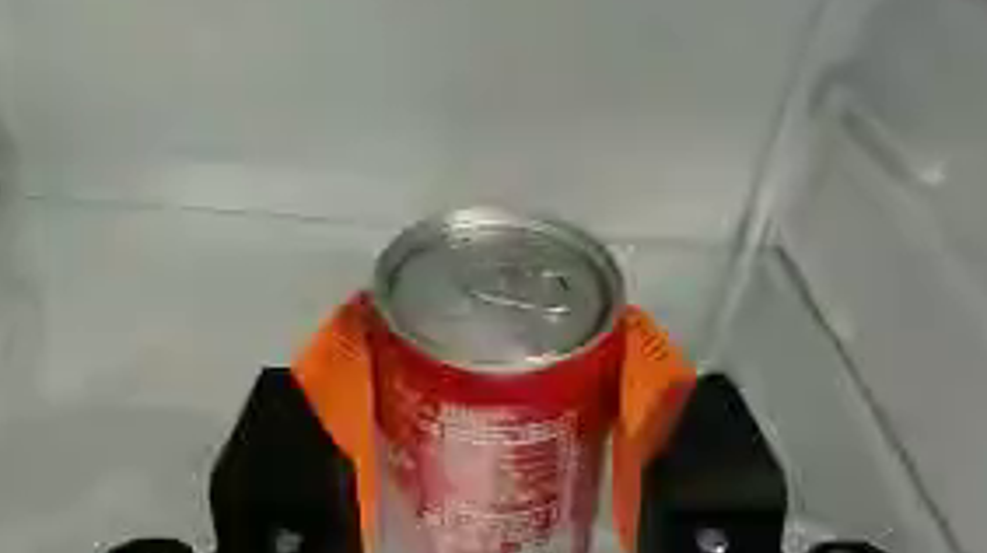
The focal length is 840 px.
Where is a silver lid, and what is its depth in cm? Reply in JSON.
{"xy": [491, 288], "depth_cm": 18.2}
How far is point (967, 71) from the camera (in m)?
0.311
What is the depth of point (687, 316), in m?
0.461
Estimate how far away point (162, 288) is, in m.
0.424
